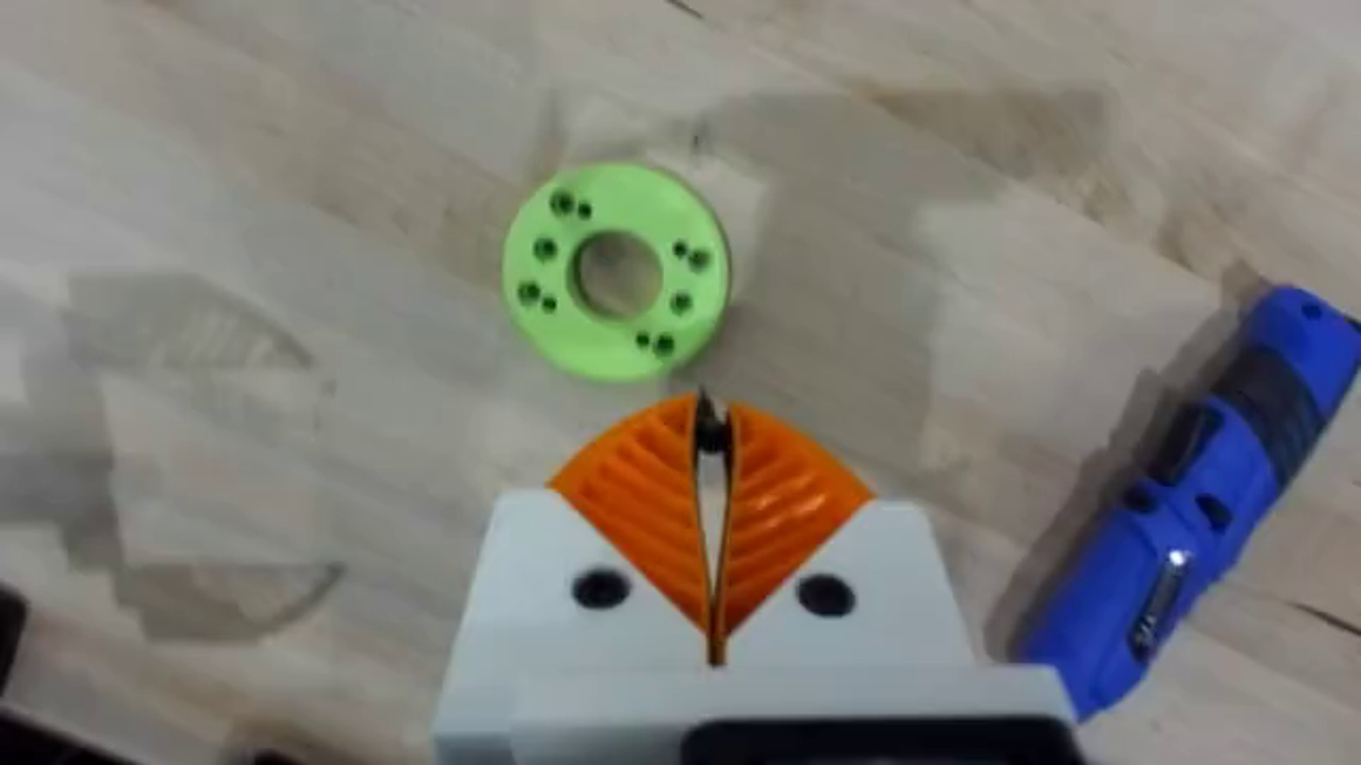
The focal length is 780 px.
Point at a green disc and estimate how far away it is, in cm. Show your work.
Position in the image: (619, 270)
Edge pixels: (502, 272), (728, 272)
Apparent size = 728 - 502 = 226 px
True size ≈ 8.9 cm
Distance = focal length · true size / apparent size = 780 · 8.9 / 226 = 30.7 cm
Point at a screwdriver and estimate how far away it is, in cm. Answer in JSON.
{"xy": [1191, 511], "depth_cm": 31.1}
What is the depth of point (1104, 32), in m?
0.296
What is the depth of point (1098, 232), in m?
0.317
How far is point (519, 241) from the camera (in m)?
0.303
